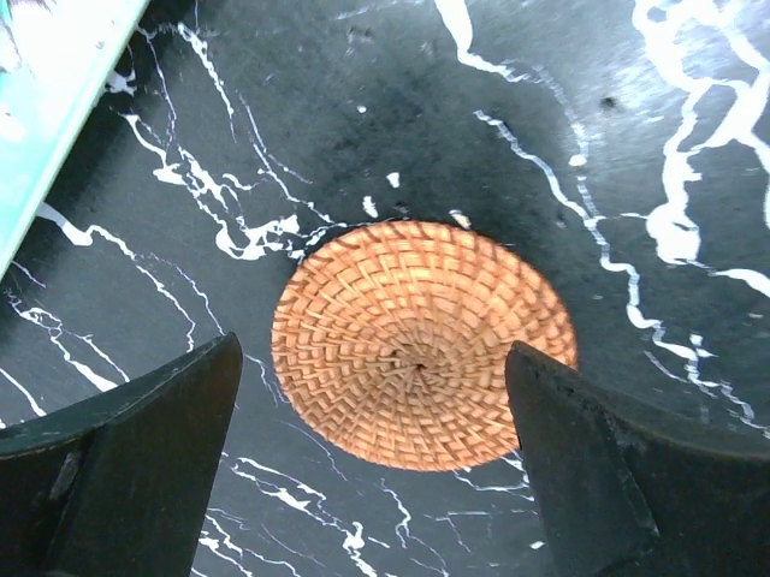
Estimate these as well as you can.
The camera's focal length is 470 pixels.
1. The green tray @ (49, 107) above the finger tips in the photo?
Yes.
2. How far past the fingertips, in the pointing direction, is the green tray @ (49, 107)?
~5.5 cm.
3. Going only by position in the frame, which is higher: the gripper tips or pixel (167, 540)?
The gripper tips.
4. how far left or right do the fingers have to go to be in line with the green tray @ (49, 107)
Left 10.0 cm.
